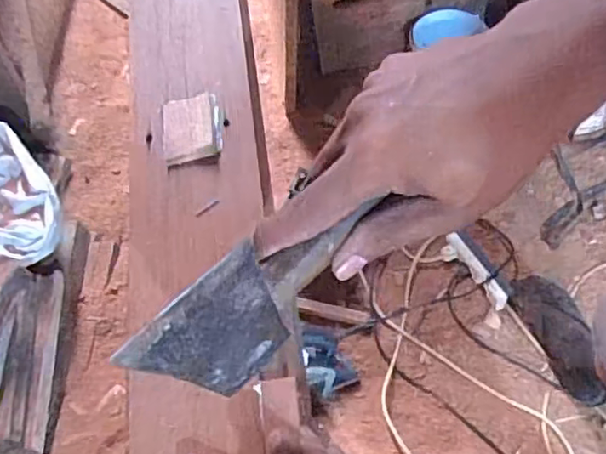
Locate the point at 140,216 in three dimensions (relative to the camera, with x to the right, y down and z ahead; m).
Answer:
(-0.118, -0.008, 0.452)

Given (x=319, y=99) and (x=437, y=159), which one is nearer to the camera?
(x=437, y=159)

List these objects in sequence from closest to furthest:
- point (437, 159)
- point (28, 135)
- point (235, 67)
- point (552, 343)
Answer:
point (437, 159) < point (235, 67) < point (552, 343) < point (28, 135)

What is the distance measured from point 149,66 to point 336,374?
0.851 m

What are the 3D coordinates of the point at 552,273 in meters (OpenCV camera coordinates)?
(0.531, 0.099, 1.322)

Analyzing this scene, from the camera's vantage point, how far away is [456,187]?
0.291 meters

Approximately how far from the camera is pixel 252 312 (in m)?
0.297

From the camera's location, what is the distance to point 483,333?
127.1 centimetres

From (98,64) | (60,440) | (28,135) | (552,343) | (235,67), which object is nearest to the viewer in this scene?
(235,67)

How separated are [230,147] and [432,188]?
0.215m

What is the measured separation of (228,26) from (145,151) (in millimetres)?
125

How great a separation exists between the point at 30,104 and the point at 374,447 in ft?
3.596

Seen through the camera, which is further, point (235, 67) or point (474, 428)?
point (474, 428)

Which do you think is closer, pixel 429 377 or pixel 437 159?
pixel 437 159

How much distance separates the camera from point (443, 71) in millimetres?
294

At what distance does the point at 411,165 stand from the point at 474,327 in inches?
41.79

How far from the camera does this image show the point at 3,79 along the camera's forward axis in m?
1.410

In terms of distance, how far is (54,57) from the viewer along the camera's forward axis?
1652 mm

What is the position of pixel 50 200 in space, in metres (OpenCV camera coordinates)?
(-0.491, -0.052, 1.210)

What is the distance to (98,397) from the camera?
1.181 meters

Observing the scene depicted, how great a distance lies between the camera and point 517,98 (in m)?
0.283

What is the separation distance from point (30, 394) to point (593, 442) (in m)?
1.022

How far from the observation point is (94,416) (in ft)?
3.770
